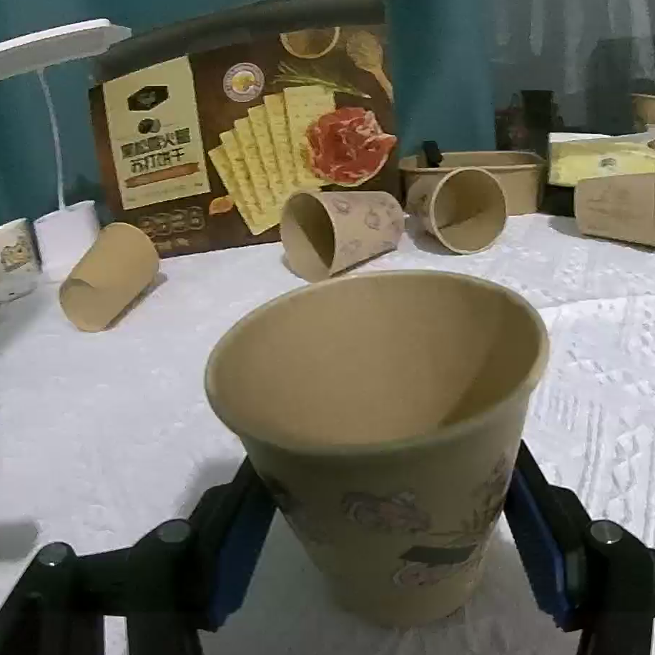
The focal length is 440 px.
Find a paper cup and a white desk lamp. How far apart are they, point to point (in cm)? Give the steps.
Paper cup: pixel (310, 227), depth: about 36.5 cm
White desk lamp: pixel (64, 233), depth: about 44.2 cm
Difference across the image: about 34.9 cm
Depth difference = 44.2 - 36.5 = 7.7 cm
Straight-line distance = sqrt(difference across the image^2 + depth difference^2) = sqrt(34.9^2 + 7.7^2) = 35.7 cm
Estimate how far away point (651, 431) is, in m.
0.17
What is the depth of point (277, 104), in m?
0.38
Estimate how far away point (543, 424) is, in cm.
18.3
